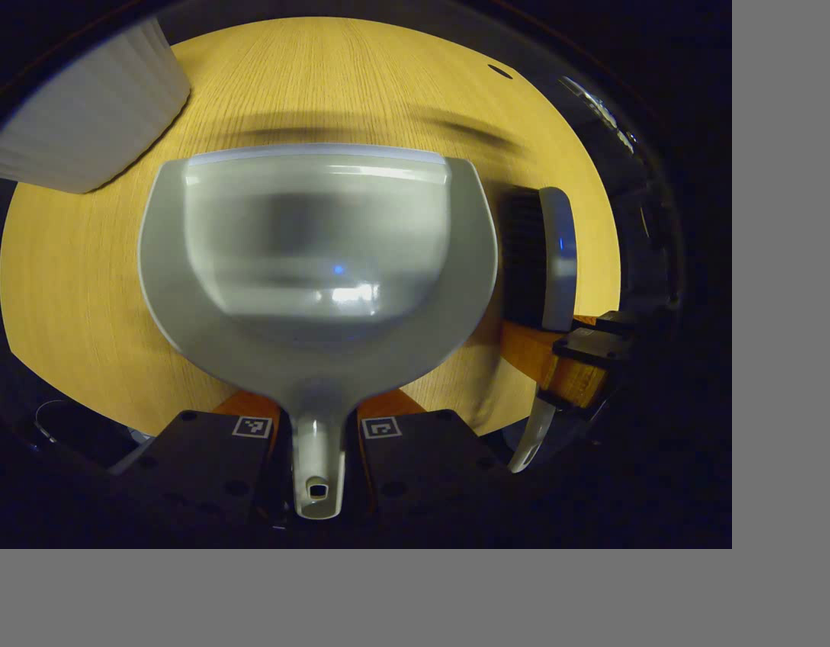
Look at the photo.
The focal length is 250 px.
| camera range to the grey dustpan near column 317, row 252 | 13.9cm |
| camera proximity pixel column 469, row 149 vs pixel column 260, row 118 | pixel column 260, row 118 |
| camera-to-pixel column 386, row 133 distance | 15.5cm |
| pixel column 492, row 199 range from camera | 17.2cm |
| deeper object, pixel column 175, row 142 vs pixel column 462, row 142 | pixel column 462, row 142 |
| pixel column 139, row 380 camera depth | 11.5cm |
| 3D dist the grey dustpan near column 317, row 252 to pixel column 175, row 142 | 15.9cm |
